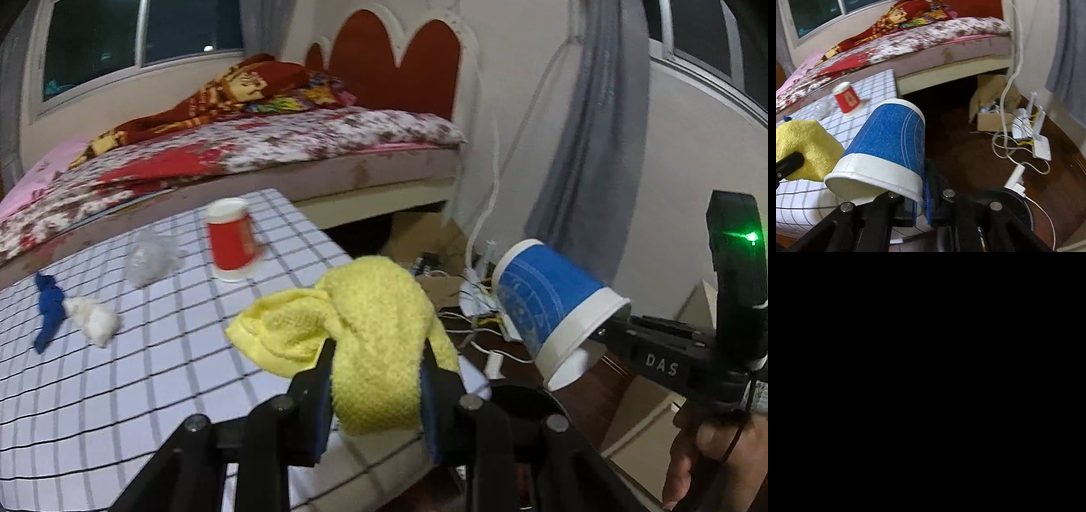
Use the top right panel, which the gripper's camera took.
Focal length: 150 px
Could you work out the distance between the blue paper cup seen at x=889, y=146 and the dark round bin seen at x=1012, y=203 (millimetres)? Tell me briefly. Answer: About 416 millimetres apart.
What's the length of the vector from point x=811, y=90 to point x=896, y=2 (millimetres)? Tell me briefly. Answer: Approximately 1751 millimetres.
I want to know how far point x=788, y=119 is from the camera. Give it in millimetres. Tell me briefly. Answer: Estimated at 373 millimetres.
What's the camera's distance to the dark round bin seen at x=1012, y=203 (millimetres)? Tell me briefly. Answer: It's about 346 millimetres away.
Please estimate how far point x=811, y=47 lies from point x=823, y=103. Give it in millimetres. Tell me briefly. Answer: My estimate is 1972 millimetres.
